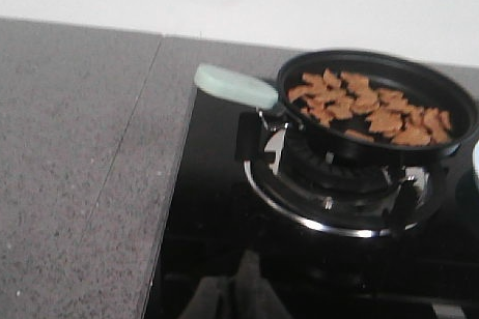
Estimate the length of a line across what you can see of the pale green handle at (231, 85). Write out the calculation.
Physical span: about 6.5 cm
Endpoints: (194, 75), (278, 99)
Apparent span = sqrt((278 - 194)^2 + (99 - 75)^2) = 87 px
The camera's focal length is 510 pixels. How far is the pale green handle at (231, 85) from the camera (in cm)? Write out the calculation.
Depth = focal length * physical span / apparent span = 510 * 6.5 / 87 = 38.1 cm
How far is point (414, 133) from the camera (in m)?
0.40
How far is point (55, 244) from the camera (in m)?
0.38
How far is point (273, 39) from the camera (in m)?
0.69
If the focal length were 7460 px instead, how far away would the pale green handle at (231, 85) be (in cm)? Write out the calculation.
Depth = focal length * physical span / apparent span = 7460 * 6.5 / 87 = 557.4 cm
